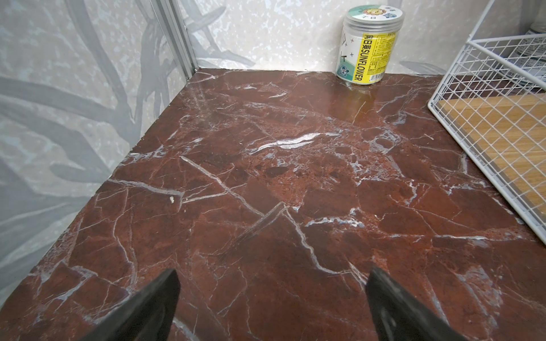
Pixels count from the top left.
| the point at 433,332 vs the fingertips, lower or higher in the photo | lower |
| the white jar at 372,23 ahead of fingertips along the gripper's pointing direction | 26.2cm |
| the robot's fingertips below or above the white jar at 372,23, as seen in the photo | below |
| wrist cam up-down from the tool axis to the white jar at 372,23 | up: 13.9cm |
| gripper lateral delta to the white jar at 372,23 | right: 14.1cm |
